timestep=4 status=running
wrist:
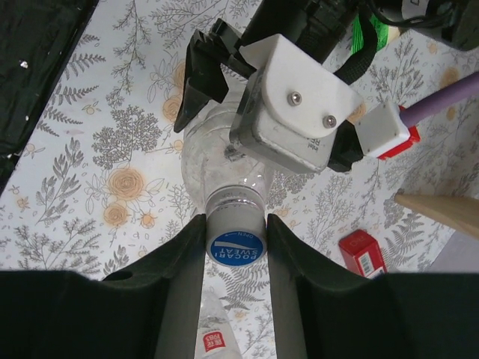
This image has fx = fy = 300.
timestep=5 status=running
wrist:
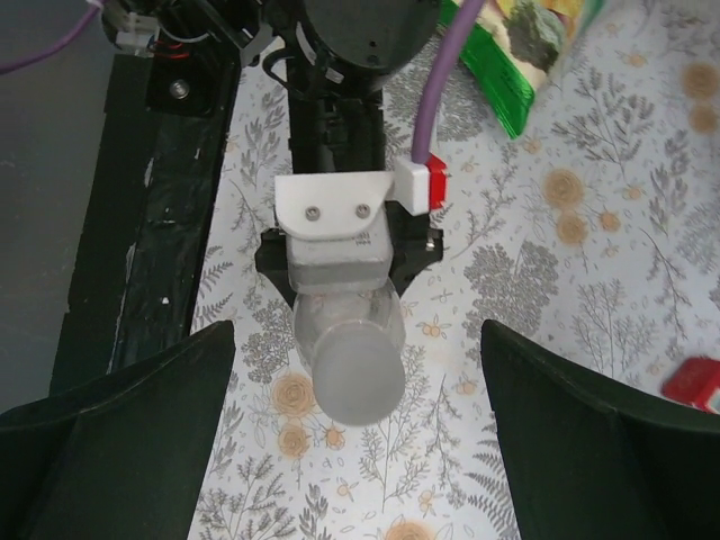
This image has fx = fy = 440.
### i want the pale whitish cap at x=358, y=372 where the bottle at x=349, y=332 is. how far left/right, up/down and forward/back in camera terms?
left by 3 millimeters, then up by 13 millimeters, then forward by 4 millimeters

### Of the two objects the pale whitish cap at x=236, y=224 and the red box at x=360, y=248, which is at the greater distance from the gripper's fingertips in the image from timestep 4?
the red box

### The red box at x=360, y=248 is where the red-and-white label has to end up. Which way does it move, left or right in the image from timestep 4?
right

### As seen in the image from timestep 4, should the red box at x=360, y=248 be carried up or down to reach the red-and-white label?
down

